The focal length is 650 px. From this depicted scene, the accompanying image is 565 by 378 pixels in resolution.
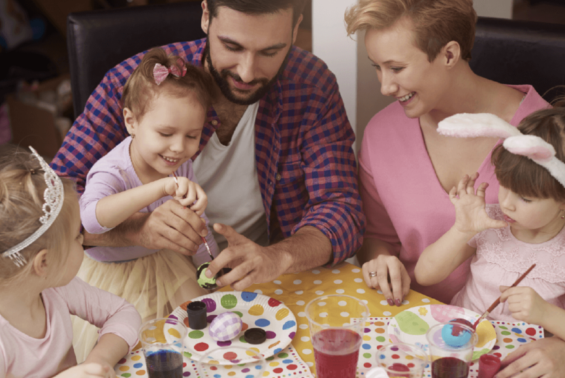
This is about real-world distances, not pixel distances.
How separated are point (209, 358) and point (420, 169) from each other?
897 millimetres

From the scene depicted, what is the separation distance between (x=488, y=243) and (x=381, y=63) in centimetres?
51

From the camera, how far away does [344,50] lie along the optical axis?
218 centimetres

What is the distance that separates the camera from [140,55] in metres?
1.90

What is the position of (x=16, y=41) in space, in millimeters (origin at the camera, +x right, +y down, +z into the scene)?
(-2000, -1108, 4833)

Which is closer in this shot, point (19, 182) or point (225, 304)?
point (19, 182)

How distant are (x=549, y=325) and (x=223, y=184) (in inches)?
39.8

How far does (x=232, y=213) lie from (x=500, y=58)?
92 centimetres

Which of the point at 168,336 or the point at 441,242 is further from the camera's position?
the point at 441,242

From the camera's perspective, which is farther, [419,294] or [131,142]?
[131,142]

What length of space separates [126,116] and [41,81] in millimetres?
2711

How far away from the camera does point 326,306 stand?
4.19ft

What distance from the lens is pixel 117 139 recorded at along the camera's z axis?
1.89m

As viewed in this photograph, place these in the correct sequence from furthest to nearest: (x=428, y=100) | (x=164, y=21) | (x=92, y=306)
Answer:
(x=164, y=21) → (x=428, y=100) → (x=92, y=306)

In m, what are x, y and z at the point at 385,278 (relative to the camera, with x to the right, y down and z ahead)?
(0.23, 0.20, 1.46)

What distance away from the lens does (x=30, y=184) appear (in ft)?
3.82

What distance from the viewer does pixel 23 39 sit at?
4877mm

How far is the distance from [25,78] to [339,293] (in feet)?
11.0

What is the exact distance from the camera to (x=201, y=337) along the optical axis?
1.31m

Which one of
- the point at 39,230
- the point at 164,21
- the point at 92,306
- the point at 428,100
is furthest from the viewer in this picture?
the point at 164,21

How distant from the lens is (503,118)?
5.65 ft

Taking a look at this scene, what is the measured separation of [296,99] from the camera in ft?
6.20

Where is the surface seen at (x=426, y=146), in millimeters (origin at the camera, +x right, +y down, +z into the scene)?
(400, -117, 1803)
